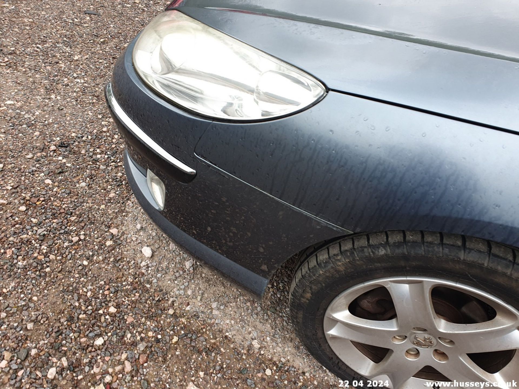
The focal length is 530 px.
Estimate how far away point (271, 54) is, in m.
1.214
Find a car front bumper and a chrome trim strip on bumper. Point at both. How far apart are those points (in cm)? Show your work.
Car front bumper: at (203, 190), depth ≈ 131.0 cm
Chrome trim strip on bumper: at (143, 134), depth ≈ 138.6 cm
Gap across the image ≈ 22.0 cm
Depth gap = 138.6 - 131.0 = 7.6 cm
Distance = √(gap across the image² + depth gap²) = √(22.0² + 7.6²) = 23.3 cm
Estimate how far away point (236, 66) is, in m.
1.240
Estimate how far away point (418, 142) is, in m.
1.087
